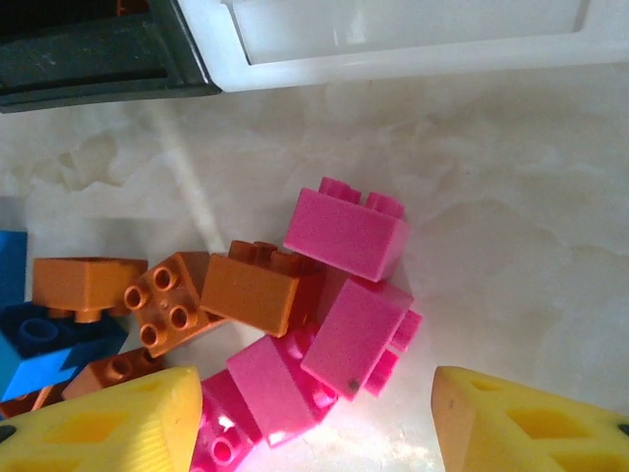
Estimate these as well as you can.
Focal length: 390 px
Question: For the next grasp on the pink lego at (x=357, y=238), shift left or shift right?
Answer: Right.

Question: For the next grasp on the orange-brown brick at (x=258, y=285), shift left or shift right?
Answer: Left.

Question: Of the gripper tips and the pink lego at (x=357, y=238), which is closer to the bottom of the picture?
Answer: The gripper tips.

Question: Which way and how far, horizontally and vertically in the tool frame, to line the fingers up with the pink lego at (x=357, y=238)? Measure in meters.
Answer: 0.012 meters right; 0.024 meters up.

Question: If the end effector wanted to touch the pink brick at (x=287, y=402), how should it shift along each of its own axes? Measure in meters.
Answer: 0.009 meters left; 0.024 meters down; 0.016 meters forward.

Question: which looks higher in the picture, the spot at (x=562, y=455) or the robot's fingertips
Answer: The robot's fingertips.

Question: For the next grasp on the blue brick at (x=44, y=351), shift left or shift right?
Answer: Left.

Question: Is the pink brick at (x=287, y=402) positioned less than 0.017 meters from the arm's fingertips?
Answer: Nope.

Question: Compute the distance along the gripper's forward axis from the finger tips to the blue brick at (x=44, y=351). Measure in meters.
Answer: 0.044 meters.

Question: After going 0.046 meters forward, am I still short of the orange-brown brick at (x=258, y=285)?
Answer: Nope.

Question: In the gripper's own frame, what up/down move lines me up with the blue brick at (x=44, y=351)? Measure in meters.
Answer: 0.029 meters down.

